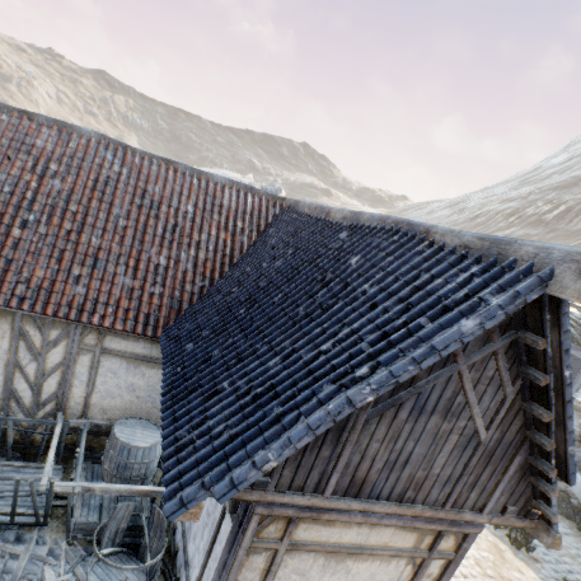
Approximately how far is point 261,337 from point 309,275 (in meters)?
1.31

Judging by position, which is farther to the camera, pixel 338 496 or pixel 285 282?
pixel 285 282

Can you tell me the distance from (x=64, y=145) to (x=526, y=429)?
365 inches

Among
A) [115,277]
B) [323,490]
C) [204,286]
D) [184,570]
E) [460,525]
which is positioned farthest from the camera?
[204,286]

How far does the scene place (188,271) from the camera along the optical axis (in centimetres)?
810

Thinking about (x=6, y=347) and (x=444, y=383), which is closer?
(x=444, y=383)

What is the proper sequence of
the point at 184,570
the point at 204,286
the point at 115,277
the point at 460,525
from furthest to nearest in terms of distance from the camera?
1. the point at 204,286
2. the point at 115,277
3. the point at 184,570
4. the point at 460,525

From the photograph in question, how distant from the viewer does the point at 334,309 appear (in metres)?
4.81

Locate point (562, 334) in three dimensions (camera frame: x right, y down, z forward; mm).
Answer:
(2387, 424, 3890)

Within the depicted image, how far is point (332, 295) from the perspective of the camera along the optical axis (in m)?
5.14

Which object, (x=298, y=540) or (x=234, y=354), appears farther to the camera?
(x=234, y=354)

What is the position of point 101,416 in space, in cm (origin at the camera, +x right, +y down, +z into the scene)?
(-370, 246, 736)

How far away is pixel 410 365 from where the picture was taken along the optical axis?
3436mm

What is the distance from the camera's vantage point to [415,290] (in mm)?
4359

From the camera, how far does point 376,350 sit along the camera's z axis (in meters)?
3.79

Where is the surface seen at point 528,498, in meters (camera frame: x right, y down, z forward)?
(2.93, 2.62, 5.17)

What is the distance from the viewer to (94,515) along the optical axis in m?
6.16

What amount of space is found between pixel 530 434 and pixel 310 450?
2542 millimetres

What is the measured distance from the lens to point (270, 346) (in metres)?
4.88

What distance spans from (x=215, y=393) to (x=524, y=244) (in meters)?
3.39

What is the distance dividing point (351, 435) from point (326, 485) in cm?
64

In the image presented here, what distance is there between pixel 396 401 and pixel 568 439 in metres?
1.86

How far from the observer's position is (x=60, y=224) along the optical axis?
7351 mm
